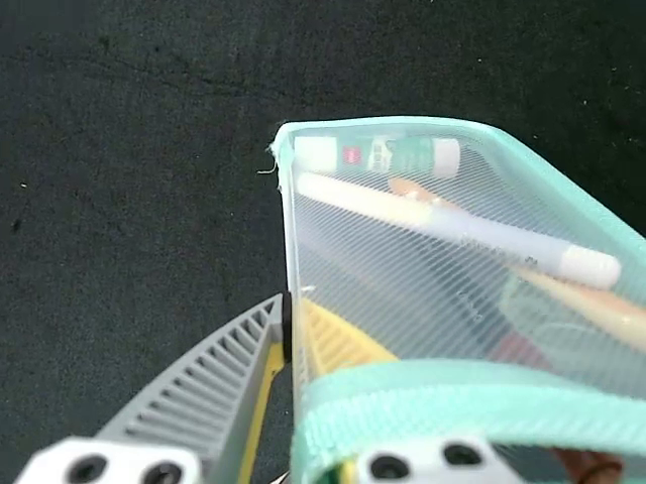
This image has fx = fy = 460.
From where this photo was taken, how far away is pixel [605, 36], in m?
0.245m.
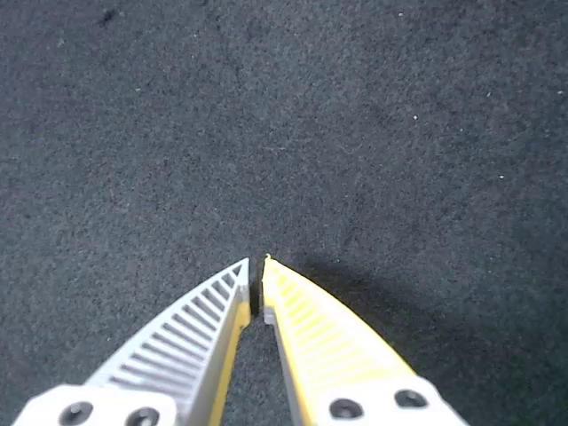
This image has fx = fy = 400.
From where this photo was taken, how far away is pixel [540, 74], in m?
0.137m.
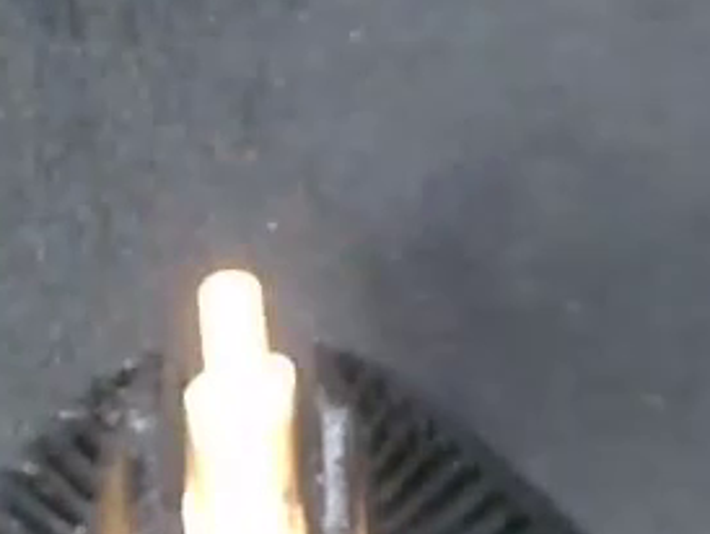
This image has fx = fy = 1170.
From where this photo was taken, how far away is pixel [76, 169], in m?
0.151m.
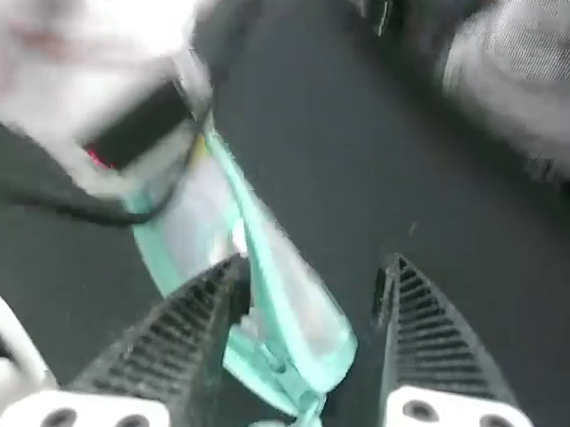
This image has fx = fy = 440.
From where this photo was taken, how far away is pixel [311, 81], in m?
0.510m.
